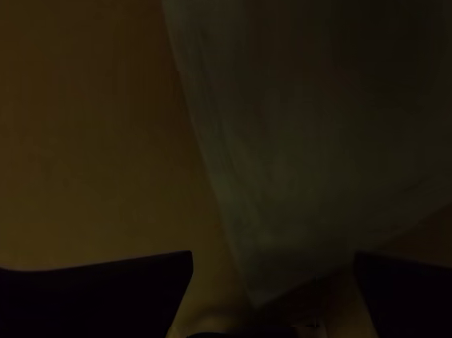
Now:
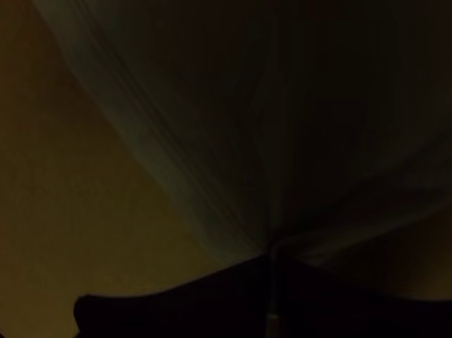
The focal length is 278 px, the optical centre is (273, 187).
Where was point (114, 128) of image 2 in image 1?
[202, 157]
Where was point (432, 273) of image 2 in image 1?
[361, 310]
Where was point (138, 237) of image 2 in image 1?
[186, 225]
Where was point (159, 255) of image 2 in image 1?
[194, 240]
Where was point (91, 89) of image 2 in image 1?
[197, 130]
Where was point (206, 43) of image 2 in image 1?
[267, 133]
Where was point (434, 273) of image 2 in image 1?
[362, 310]
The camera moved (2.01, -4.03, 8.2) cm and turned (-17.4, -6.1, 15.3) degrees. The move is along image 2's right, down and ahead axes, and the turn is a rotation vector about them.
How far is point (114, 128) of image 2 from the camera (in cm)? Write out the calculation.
Same point in image 1: (202, 157)
Lens distortion: too large to triangulate
Estimated depth ≈ 9.0 cm
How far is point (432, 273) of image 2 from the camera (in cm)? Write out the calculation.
Same point in image 1: (361, 310)
Lens distortion: too large to triangulate
Estimated depth ≈ 14.6 cm
